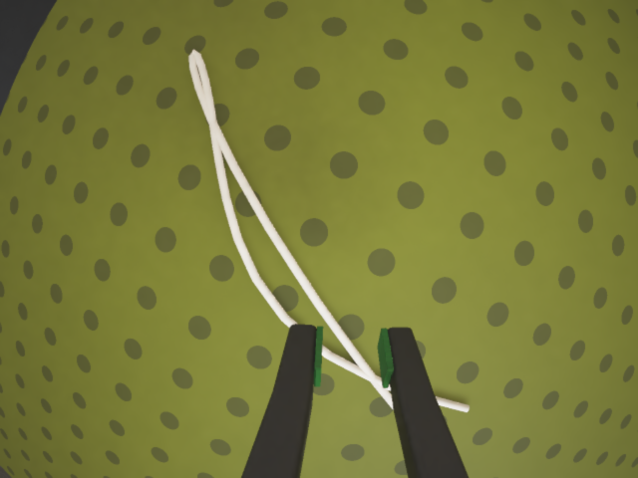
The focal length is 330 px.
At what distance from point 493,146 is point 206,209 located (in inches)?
5.43

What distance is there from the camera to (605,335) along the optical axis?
5.36 inches

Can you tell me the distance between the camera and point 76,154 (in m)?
0.15

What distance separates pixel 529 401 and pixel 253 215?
0.18m

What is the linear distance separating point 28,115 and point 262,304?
0.21 m

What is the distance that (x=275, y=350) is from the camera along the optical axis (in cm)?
14.6

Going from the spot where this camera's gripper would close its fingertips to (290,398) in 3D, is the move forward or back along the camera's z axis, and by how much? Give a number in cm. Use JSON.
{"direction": "back", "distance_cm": 2.7}

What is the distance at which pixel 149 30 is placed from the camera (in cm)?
14.4

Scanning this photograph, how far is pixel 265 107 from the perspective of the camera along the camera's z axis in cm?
14.2

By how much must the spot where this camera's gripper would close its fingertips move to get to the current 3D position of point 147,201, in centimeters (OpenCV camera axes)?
(-9.5, -5.1, 4.2)

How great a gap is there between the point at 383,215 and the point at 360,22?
97 millimetres

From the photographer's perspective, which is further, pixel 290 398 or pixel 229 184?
pixel 229 184

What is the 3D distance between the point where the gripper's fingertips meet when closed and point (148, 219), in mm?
112

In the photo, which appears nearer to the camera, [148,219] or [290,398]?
[290,398]

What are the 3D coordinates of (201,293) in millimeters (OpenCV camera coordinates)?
(-55, 26, 147)

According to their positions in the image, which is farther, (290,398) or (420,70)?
(420,70)

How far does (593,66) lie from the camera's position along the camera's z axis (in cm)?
13.0

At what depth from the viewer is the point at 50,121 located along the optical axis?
150 millimetres

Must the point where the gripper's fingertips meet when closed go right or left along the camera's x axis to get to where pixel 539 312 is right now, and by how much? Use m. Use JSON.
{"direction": "right", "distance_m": 0.101}

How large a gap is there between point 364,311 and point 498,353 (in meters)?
0.07

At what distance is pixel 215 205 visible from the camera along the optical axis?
0.477 ft

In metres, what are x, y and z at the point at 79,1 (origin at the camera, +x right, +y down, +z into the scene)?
(-0.170, -0.168, 0.146)

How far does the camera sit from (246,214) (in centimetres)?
14.5

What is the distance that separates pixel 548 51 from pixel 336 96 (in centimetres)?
12.7

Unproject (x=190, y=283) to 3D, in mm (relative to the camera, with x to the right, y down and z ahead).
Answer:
(-61, 21, 148)
